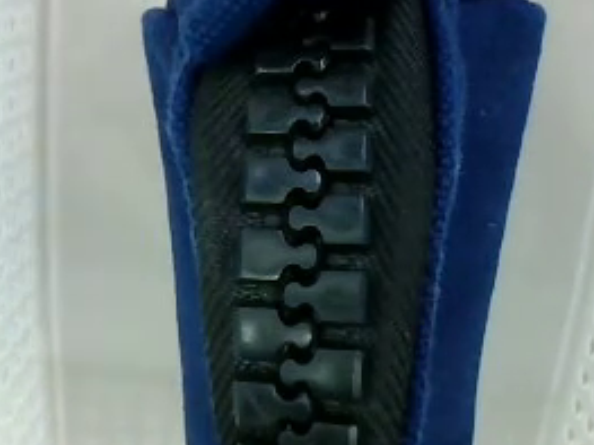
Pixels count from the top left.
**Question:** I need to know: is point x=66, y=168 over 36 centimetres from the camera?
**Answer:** No.

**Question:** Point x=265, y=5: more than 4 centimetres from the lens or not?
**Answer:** Yes.

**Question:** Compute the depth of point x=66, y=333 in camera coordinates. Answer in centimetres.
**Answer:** 27.8

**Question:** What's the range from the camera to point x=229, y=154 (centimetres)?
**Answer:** 8.2

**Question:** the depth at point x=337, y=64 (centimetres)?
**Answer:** 8.0

